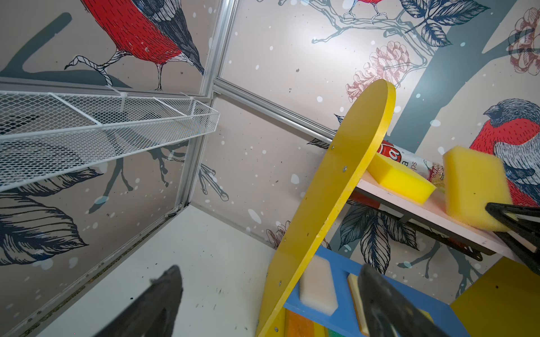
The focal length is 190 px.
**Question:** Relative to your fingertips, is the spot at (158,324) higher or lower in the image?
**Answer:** lower

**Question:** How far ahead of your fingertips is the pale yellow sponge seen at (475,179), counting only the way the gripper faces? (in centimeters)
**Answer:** 18.3 centimeters

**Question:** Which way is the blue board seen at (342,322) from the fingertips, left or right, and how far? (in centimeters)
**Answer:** 14.6 centimeters to the right

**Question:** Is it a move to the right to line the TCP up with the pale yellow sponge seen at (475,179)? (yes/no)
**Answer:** yes

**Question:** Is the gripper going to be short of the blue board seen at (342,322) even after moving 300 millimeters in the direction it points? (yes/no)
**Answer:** no

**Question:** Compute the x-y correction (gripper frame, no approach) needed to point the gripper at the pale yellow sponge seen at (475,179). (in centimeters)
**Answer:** 31.9 centimeters to the right / 6.1 centimeters down

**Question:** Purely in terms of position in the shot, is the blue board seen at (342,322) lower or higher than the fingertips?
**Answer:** lower

